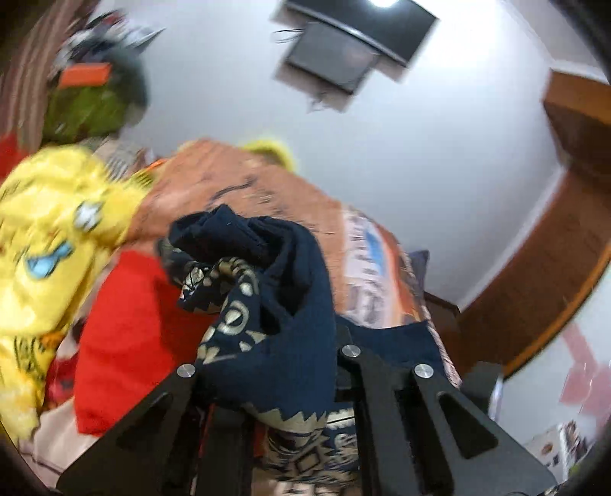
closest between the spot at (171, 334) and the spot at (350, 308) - The spot at (171, 334).
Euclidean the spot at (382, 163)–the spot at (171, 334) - 128.6 centimeters.
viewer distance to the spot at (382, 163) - 121.3 centimeters.
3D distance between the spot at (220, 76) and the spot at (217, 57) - 11.9 centimeters.
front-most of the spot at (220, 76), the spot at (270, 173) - The spot at (270, 173).
